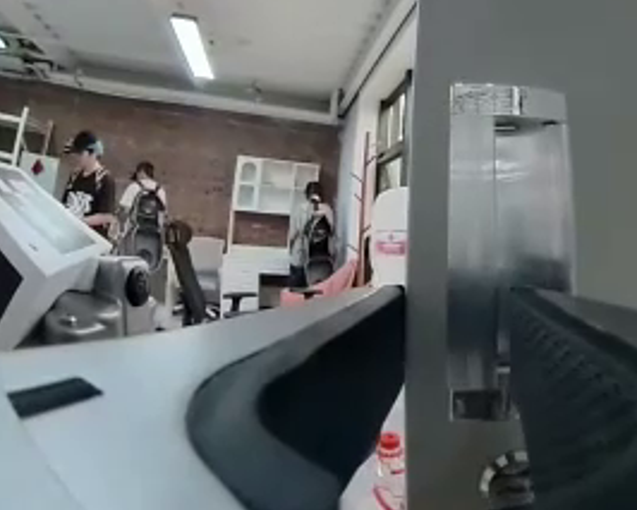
how far is the point at 441,178 from the point at 377,166 in real life
Reply in plain English.
They're about 3.90 m apart.
Of the point at 274,223 and the point at 377,166, which sits deeper in the scene? Reply in plain English.
The point at 274,223 sits farther back.
Camera distance of the point at 441,178? Reply in plain English.
Approximately 0.11 m.
What's the distance from my viewpoint to the point at 470,398? Reply in plain English.
Looks like 0.12 m.
